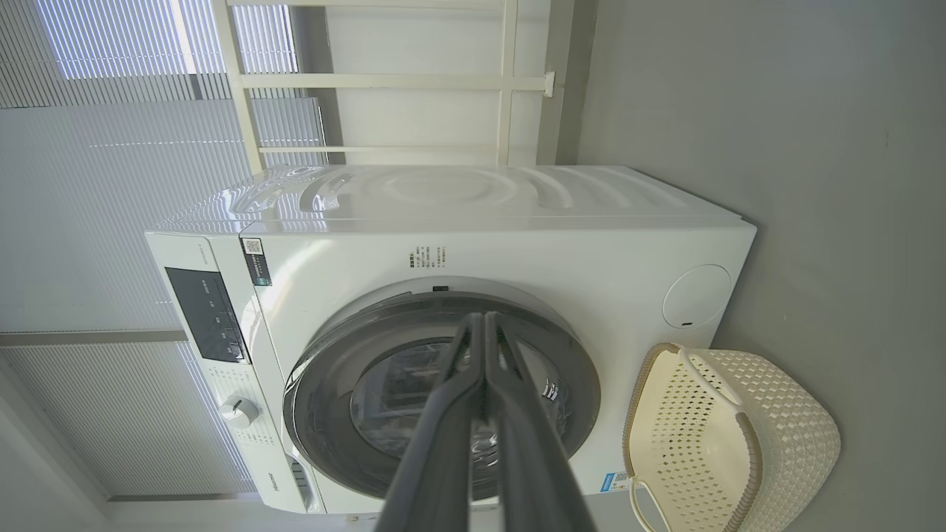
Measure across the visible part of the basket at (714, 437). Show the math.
Actual span ≈ 27.5 cm
Edge pixels: (624, 437), (839, 437)
Apparent span = 839 - 624 = 215 px
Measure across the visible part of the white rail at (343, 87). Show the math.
Actual span ≈ 81.8 cm
Edge pixels: (230, 87), (552, 87)
Apparent span = 552 - 230 = 322 px
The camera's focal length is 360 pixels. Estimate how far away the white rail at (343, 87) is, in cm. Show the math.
Distance = focal length · actual span / apparent span = 360 · 81.8 / 322 = 91.5 cm
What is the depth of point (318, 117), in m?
0.992
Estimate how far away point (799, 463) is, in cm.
33.0
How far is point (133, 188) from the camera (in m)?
1.059
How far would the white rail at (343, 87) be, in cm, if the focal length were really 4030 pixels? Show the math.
Distance = focal length · actual span / apparent span = 4030 · 81.8 / 322 = 1023.8 cm
